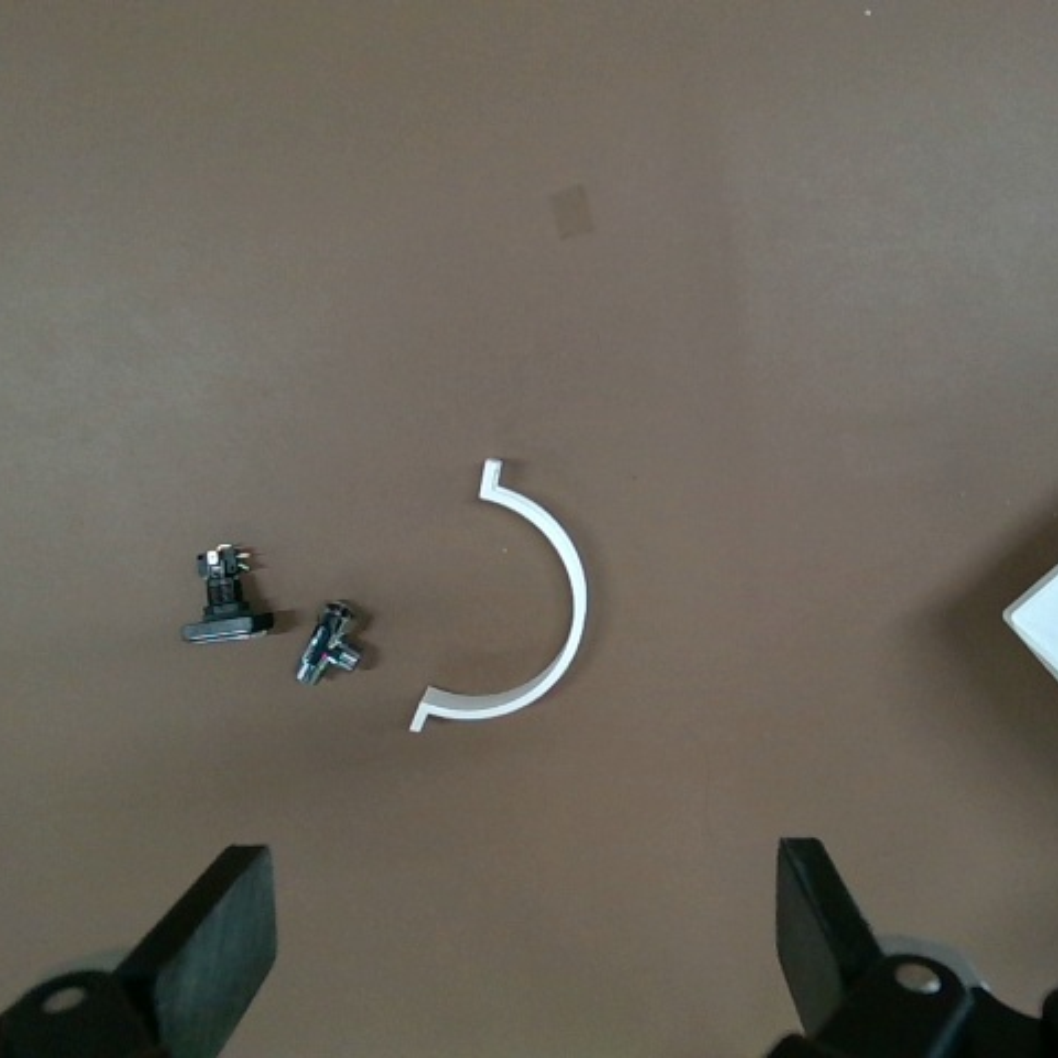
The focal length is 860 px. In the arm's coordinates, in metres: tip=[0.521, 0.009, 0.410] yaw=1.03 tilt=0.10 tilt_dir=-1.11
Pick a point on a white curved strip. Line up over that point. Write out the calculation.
White curved strip: at (437, 704)
Where the gripper would land: (602, 524)
Gap right in the image ≈ -0.116 m
Gap up in the image ≈ -0.123 m
Image right, in the arm's axes = (cos(yaw), sin(yaw)) = (cos(1.03), sin(1.03)) = (0.515, 0.857)
Image up, in the arm's axes = (-sin(yaw), cos(yaw)) = (-0.857, 0.515)
Move = gap right × image right + gap up × image up = -0.116 × (0.515, 0.857) + (-0.123) × (-0.857, 0.515) = (0.046, -0.163) m
New position = tip + move = (0.521, 0.009) + (0.046, -0.163) = (0.567, -0.154) m
Length of the move = √(0.046² + (-0.163)²) = 0.169 m
Lined up already (within 0.02 m)? 0.169 ≥ 0.02, so no
